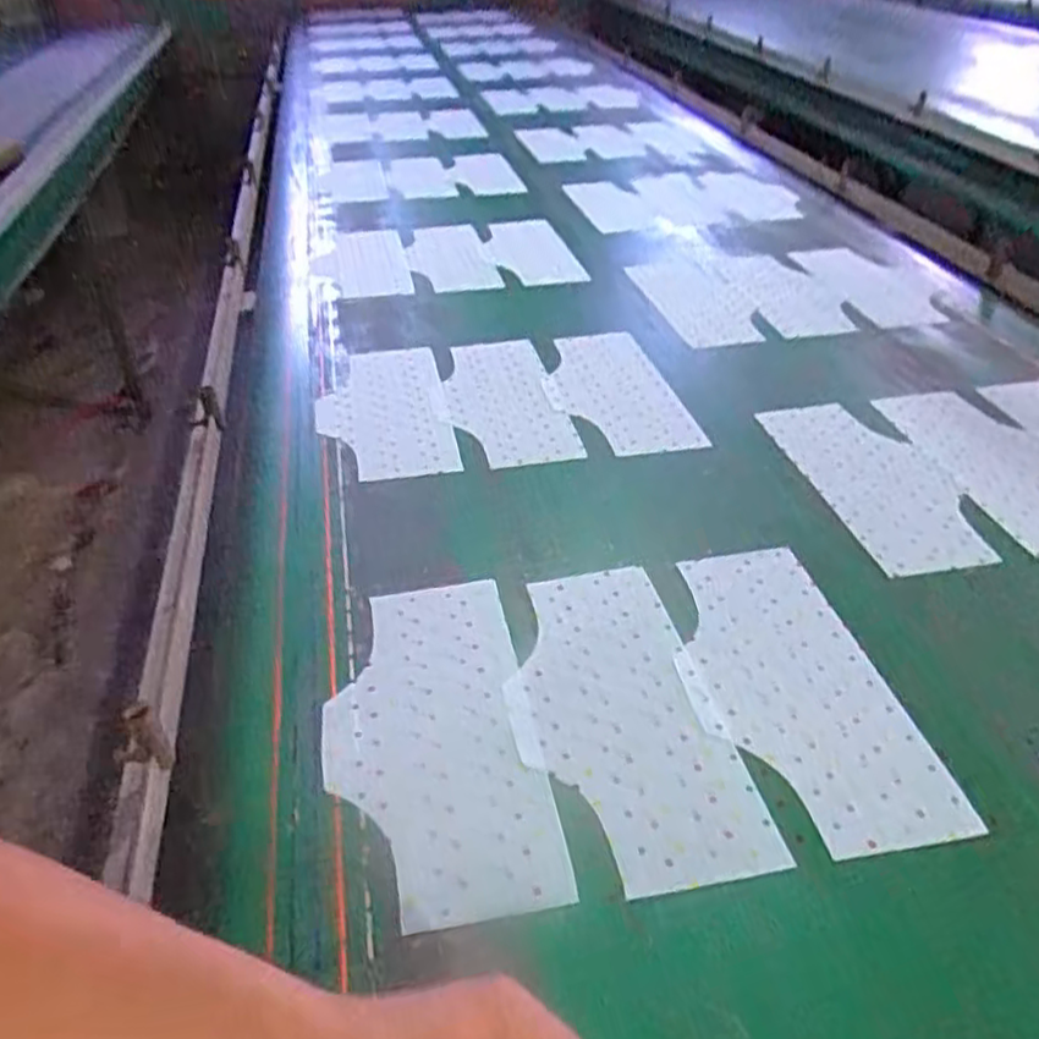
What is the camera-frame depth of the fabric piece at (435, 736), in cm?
67.6
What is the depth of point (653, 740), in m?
0.684
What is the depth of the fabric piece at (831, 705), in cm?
71.0
